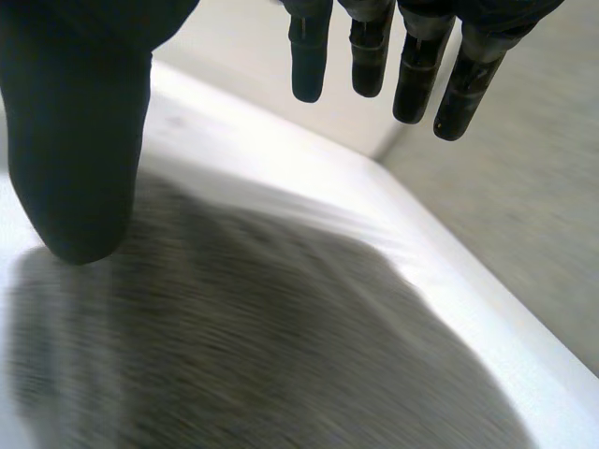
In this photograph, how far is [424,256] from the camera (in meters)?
0.547

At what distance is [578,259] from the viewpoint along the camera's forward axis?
57.2 cm

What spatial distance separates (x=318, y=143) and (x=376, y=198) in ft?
0.561

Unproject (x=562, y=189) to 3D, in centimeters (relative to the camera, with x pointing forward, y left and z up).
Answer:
(60.9, -44.5, 5.3)

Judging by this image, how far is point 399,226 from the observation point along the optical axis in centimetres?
60.0

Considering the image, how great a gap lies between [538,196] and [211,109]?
56.4 cm

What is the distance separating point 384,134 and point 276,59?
1.085 feet

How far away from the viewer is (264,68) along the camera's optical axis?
67.8 cm

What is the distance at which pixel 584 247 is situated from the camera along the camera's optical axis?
56.9 cm

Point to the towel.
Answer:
(243, 346)

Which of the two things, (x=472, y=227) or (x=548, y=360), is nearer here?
(x=548, y=360)

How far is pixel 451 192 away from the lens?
76.6cm

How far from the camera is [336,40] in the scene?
70.0 centimetres

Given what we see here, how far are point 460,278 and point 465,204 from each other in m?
0.235

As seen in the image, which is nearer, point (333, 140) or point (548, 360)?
point (548, 360)

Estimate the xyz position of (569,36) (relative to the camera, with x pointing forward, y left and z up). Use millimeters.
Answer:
(650, -486, 330)

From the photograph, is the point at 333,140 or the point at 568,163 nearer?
the point at 568,163

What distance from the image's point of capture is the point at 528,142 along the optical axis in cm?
66.7
